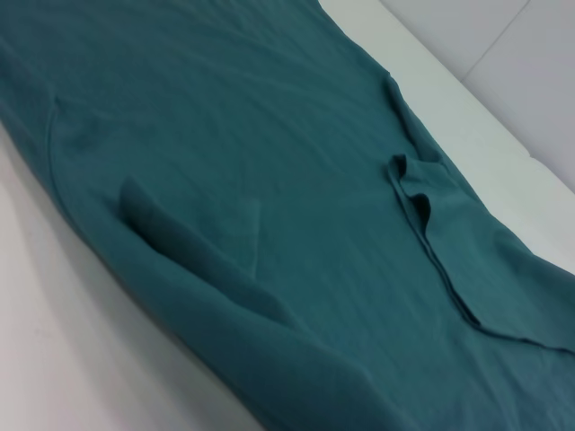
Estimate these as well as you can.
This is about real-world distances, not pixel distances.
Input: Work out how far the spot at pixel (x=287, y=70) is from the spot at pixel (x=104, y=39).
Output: 200 mm
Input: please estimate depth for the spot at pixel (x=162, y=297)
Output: 221 mm
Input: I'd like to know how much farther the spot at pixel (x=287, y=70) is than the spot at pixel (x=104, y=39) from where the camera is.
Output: 156 mm
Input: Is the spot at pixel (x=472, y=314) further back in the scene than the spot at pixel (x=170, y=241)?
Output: yes
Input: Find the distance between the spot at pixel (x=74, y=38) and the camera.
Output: 345 mm
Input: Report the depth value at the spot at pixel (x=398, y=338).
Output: 311 mm
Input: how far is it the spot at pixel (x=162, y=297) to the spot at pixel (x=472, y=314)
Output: 238 mm
